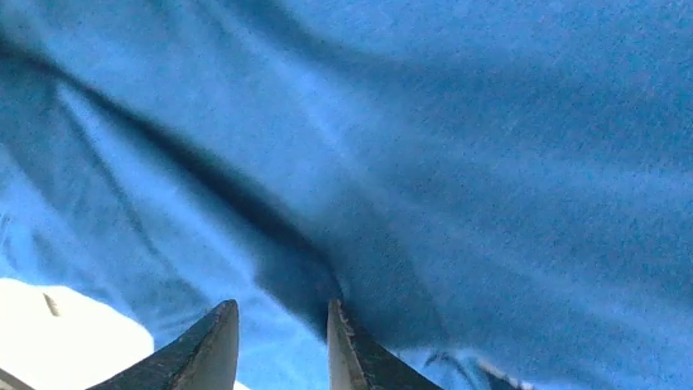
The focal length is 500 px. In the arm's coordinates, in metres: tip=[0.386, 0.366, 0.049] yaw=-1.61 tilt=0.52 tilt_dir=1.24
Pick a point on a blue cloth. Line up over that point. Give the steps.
Blue cloth: at (438, 139)
Where the gripper would land: (300, 287)
Error right in the picture ≈ 0.031 m
Error up in the picture ≈ 0.053 m
Picture right, in the arm's axes = (cos(yaw), sin(yaw)) = (cos(-1.61), sin(-1.61)) = (-0.039, -0.999)
Picture up, in the arm's axes = (-sin(yaw), cos(yaw)) = (0.999, -0.039)
Move = error right × picture right + error up × picture up = 0.031 × (-0.039, -0.999) + 0.053 × (0.999, -0.039) = (0.052, -0.033) m
New position = tip + move = (0.386, 0.366) + (0.052, -0.033) = (0.438, 0.333) m
Length of the move = √(0.052² + (-0.033)²) = 0.062 m
Lined up before the move (within 0.02 m)? 0.062 ≥ 0.02, so no
